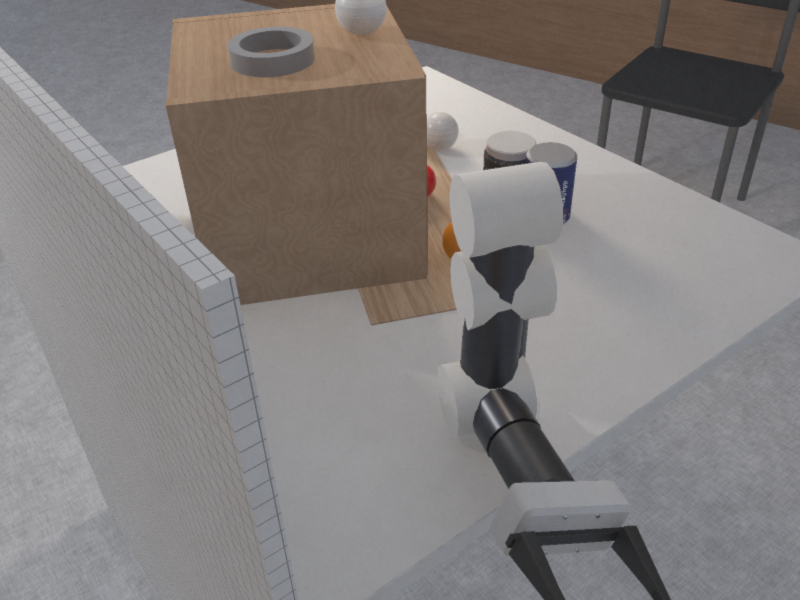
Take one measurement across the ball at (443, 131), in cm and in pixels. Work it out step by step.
True size ≈ 6.4 cm
Edges: (443, 112), (443, 150)
Size in the image = 150 - 112 = 38 px
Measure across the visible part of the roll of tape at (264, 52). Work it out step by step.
True size ≈ 10.2 cm
Edges: (228, 52), (314, 52)
Size in the image = 314 - 228 = 86 px
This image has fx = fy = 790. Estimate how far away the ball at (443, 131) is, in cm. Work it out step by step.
Distance from the camera = focal length × true size / size in the image = 790 × 6.4 / 38 = 133.1 cm
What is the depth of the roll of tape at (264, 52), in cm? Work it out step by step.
Distance from the camera = focal length × true size / size in the image = 790 × 10.2 / 86 = 93.7 cm
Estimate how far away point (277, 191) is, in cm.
97.9
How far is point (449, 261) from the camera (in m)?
1.139
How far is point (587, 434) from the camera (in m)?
0.878
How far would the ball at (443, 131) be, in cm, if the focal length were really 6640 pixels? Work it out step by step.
Distance from the camera = focal length × true size / size in the image = 6640 × 6.4 / 38 = 1118.3 cm
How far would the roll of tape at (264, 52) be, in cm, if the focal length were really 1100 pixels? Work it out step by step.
Distance from the camera = focal length × true size / size in the image = 1100 × 10.2 / 86 = 130.5 cm
